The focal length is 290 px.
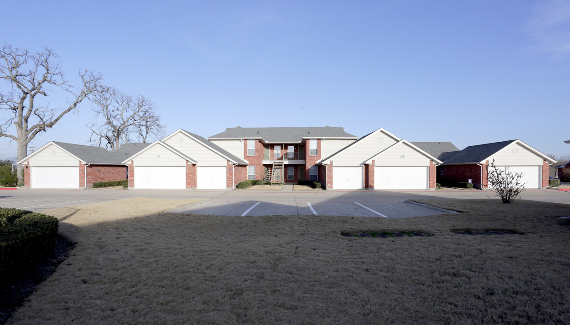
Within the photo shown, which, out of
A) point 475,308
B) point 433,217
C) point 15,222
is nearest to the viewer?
point 475,308

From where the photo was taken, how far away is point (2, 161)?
5150 centimetres

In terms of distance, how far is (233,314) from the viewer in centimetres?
368

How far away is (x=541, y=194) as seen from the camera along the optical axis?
864 inches

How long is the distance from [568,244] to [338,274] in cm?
592

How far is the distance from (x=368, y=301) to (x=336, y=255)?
204cm

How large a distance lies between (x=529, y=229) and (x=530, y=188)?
80.6 feet

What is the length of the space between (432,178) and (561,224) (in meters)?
17.9

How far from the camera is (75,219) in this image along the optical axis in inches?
390

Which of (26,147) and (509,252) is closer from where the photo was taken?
(509,252)

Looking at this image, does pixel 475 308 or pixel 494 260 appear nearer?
pixel 475 308

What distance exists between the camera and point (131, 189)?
2659 centimetres

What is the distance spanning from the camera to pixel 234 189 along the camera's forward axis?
26.3m

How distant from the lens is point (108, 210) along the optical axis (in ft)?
40.3

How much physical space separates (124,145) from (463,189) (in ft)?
141

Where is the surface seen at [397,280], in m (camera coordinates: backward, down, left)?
(-4.73, 1.93, -1.85)

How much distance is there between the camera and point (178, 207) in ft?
42.7

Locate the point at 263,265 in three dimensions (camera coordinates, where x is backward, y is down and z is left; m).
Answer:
(-5.45, 1.94, 0.40)

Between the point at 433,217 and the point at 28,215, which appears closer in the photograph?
the point at 28,215

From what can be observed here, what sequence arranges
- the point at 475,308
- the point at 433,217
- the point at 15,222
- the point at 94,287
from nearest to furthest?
1. the point at 475,308
2. the point at 94,287
3. the point at 15,222
4. the point at 433,217

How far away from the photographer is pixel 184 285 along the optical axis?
15.1 feet

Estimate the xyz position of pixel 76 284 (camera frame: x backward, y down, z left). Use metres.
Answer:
(-4.76, 2.01, 3.44)

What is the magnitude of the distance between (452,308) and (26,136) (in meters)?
43.6
